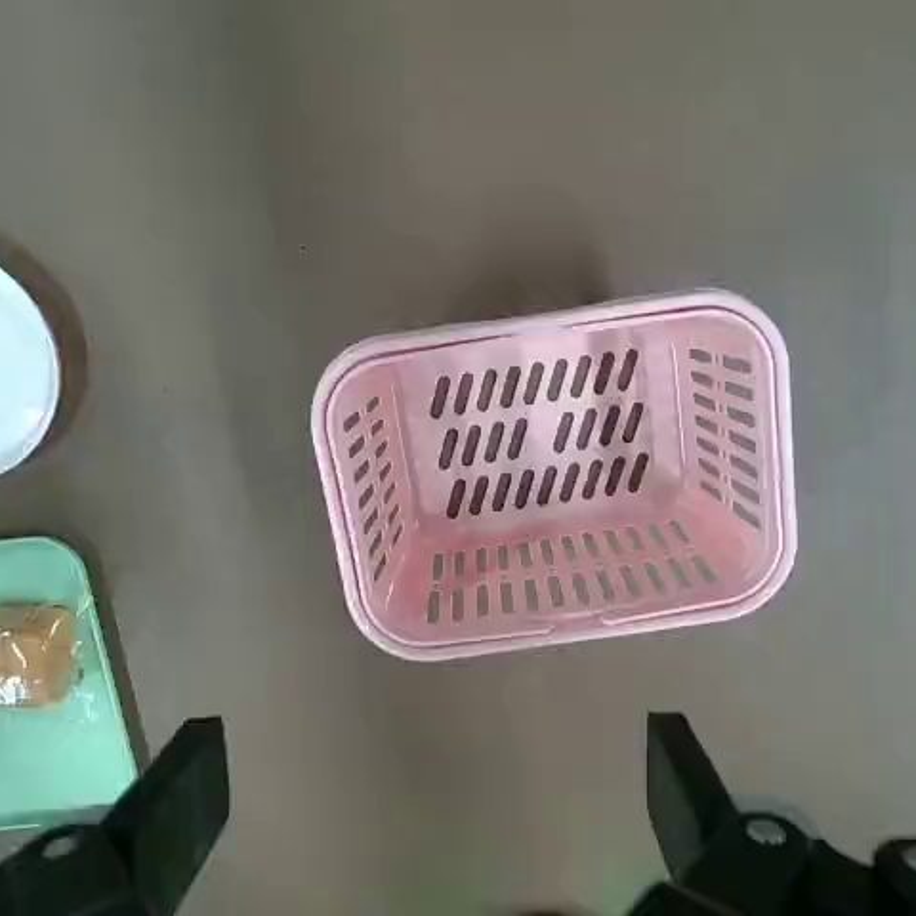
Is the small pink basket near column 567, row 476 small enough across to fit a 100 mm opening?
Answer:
No.
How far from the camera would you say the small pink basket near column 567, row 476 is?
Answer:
588 mm.
